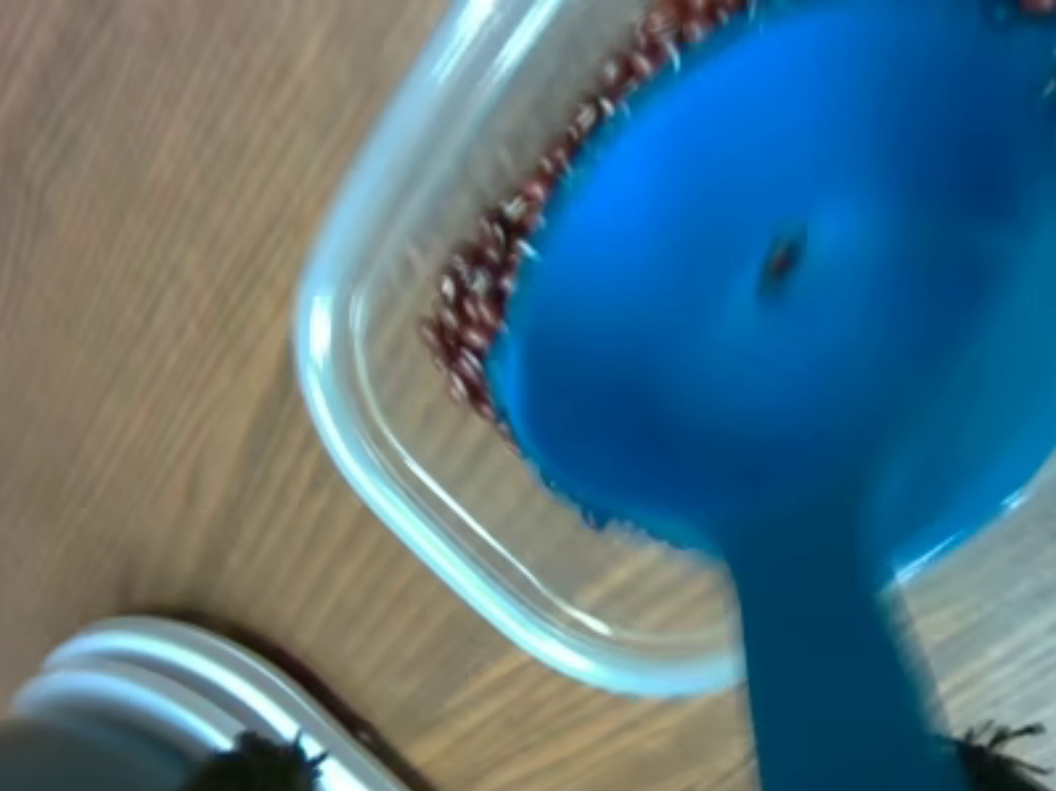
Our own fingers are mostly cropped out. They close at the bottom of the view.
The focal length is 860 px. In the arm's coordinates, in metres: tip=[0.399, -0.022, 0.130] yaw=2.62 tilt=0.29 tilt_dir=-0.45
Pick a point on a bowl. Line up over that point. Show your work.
Bowl: at (612, 604)
Going straight down, the gripper lands at: (791, 382)
Offset right in the image ≈ -0.048 m
Offset up in the image ≈ -0.076 m
Image right, in the arm's axes = (cos(yaw), sin(yaw)) = (cos(2.62), sin(2.62)) = (-0.867, 0.498)
Image up, in the arm's axes = (-sin(yaw), cos(yaw)) = (-0.498, -0.867)
Move = offset right × image right + offset up × image up = -0.048 × (-0.867, 0.498) + (-0.076) × (-0.498, -0.867) = (0.079, 0.042) m
Target = tip + move = (0.399, -0.022) + (0.079, 0.042) = (0.478, 0.020) m
Distance to move = √(0.079² + 0.042²) = 0.089 m
Lined up before the move (within 0.02 m)? 0.089 ≥ 0.02, so no
